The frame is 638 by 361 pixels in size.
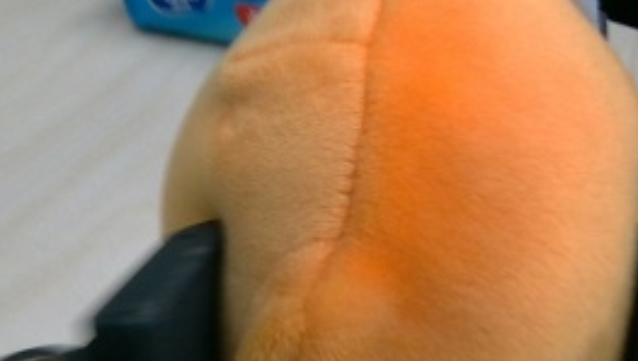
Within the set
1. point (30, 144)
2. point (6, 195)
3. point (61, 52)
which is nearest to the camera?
point (6, 195)

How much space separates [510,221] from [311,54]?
37 mm

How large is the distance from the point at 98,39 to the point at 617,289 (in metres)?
0.30

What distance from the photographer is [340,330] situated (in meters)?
0.07

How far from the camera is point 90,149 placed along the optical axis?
0.24 meters

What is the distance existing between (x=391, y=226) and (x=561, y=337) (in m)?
0.03

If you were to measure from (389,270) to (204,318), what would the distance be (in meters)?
0.03

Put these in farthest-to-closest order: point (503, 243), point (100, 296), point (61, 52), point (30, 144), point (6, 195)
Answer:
point (61, 52) > point (30, 144) > point (6, 195) > point (100, 296) > point (503, 243)

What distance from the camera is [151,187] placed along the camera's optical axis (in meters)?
0.23

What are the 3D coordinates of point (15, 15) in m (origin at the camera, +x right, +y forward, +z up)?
(-0.168, 0.317, 0.091)

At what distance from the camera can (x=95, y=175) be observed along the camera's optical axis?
9.14 inches

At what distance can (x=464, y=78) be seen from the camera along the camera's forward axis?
0.07m

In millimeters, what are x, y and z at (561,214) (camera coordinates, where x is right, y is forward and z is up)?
(33, 69, -5)

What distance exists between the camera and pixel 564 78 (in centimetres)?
7.5

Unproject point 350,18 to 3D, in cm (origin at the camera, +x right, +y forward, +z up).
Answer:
(0.5, 7.9, 2.4)

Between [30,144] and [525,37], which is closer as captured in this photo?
[525,37]

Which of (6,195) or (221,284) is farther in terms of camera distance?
(6,195)

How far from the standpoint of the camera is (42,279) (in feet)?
0.63

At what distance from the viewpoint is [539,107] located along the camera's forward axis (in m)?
0.07

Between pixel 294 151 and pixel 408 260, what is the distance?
0.074 ft

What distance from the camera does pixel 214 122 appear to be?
8.7 centimetres

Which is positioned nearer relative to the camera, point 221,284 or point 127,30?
point 221,284

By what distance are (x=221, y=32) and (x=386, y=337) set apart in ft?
0.87
